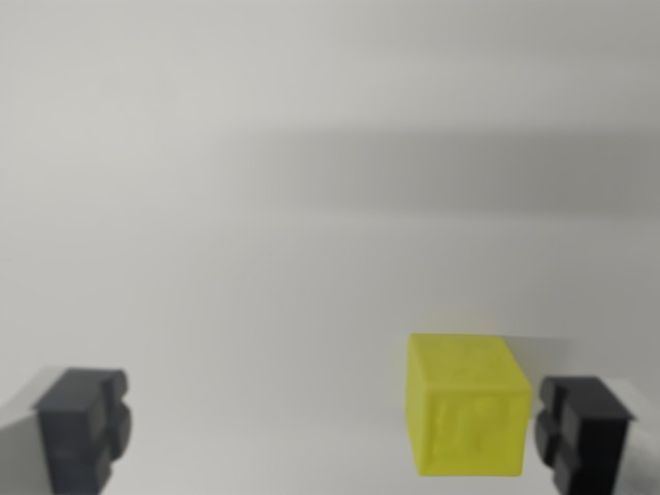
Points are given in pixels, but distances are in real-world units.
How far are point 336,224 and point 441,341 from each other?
8.9 centimetres

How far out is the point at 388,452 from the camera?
326 millimetres

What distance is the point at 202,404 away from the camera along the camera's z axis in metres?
0.32

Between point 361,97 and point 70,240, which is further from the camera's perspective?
point 70,240

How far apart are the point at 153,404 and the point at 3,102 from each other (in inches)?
7.33

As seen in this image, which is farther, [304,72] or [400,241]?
[400,241]

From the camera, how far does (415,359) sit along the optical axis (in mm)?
281

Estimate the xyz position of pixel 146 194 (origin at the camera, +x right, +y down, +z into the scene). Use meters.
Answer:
(-0.103, -0.029, 0.282)

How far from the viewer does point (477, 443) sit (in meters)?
0.26

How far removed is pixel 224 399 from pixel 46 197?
0.498ft

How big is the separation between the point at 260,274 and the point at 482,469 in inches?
6.09

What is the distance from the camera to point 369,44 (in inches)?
10.23

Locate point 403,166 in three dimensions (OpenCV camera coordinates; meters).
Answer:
(0.035, -0.044, 0.276)

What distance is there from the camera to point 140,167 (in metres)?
0.28

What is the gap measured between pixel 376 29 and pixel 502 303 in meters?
0.16

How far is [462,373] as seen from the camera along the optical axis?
0.869 ft

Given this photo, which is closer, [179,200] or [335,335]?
[179,200]

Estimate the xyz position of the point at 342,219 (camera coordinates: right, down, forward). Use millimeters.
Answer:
(3, -16, 285)

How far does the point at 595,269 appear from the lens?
11.40 inches

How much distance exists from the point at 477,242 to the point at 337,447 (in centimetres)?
15.3

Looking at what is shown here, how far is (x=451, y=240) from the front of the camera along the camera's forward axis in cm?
28.7
